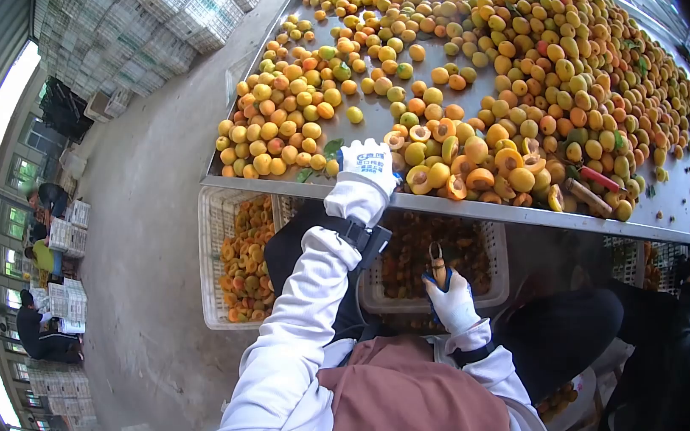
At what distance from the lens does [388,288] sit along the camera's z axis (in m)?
0.758

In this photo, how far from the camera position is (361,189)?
14.32 inches

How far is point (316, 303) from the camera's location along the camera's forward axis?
1.077ft

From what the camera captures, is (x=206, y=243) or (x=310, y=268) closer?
(x=310, y=268)

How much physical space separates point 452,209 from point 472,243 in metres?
0.358

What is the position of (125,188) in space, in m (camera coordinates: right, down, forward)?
(-1.862, -0.209, 1.620)

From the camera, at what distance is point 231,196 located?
0.972 meters

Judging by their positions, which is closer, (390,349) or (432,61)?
(390,349)

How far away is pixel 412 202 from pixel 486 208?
129 mm

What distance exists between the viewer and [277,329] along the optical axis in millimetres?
302

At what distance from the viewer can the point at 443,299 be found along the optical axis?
1.289 ft

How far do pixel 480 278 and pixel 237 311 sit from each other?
74.1 centimetres

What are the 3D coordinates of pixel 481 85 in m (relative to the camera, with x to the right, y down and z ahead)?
(0.326, -0.299, 0.493)

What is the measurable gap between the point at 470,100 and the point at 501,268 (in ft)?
1.275

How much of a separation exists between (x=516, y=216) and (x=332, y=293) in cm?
31.7

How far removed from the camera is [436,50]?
1.785ft

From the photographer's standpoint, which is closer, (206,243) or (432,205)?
(432,205)

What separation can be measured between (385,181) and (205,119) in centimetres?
149.2

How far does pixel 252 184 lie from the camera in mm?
558

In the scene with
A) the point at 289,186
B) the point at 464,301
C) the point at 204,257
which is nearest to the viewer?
the point at 464,301

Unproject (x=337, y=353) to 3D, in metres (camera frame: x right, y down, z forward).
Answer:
(-0.011, 0.263, 0.446)

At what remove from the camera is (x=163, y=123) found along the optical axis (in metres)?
1.604

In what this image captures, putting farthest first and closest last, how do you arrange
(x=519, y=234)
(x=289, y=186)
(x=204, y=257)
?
(x=204, y=257) > (x=519, y=234) > (x=289, y=186)
